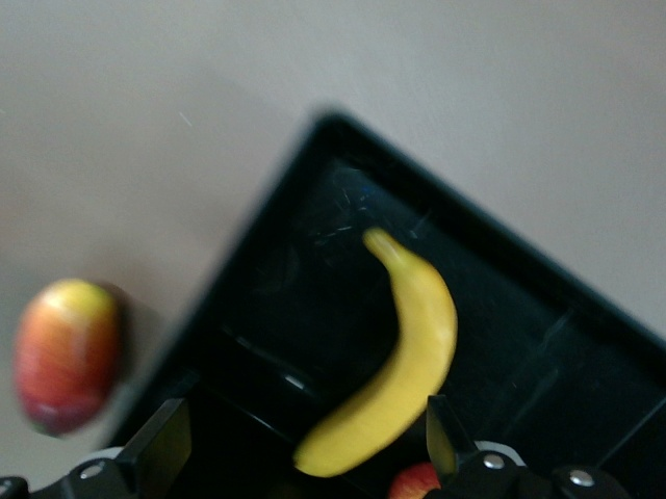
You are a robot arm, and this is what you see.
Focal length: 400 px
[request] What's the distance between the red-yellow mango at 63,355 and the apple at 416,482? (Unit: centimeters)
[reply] roughly 27.5 cm
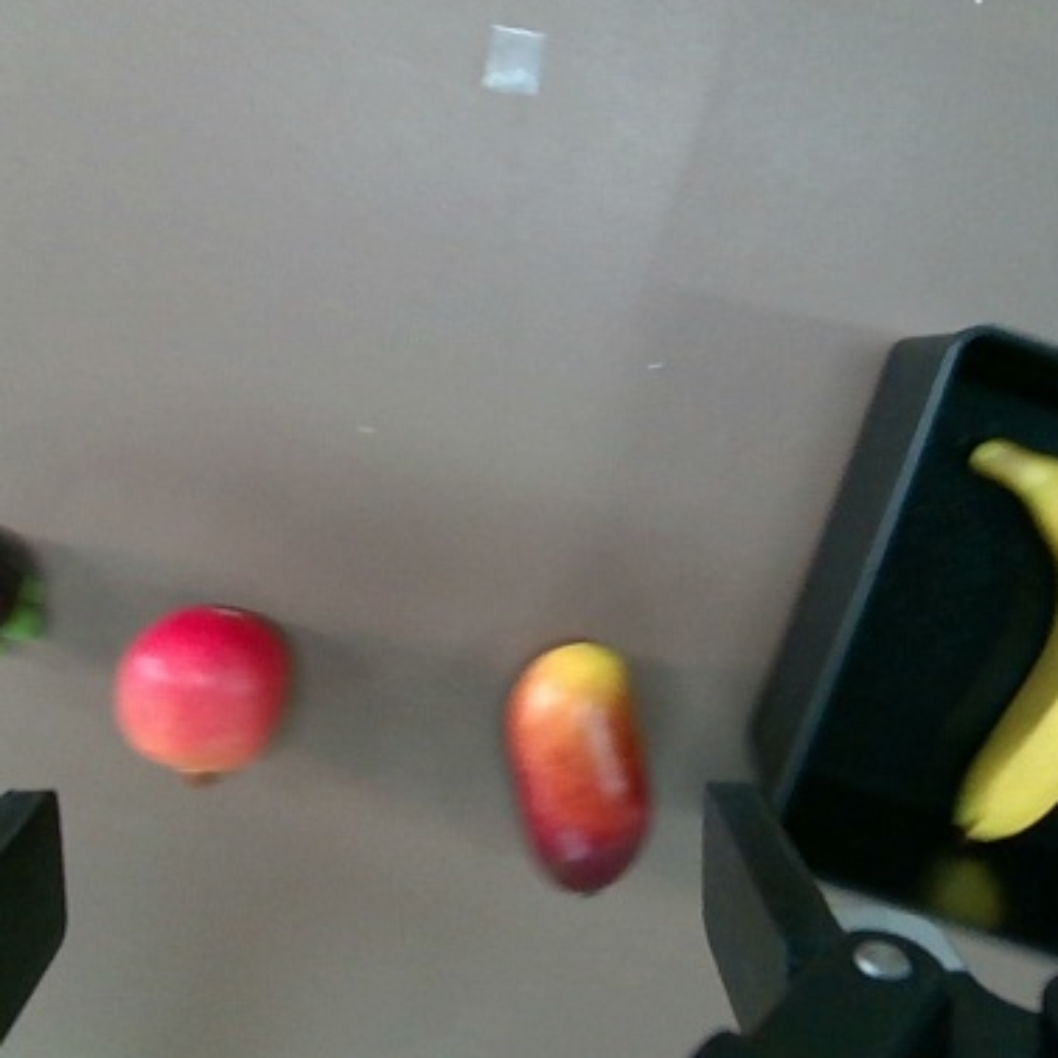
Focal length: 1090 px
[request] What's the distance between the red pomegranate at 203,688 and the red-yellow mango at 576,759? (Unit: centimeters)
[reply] roughly 17.5 cm
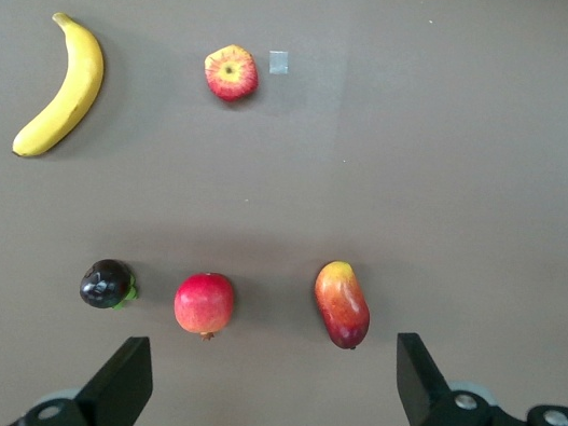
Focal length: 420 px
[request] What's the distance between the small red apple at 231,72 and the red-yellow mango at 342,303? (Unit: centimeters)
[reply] roughly 32.7 cm
